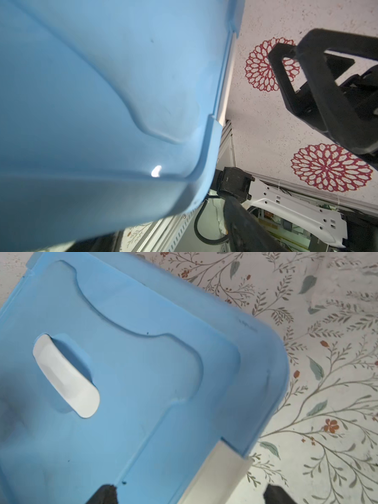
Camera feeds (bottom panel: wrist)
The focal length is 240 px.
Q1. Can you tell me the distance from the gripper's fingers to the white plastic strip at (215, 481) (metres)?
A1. 0.052 m

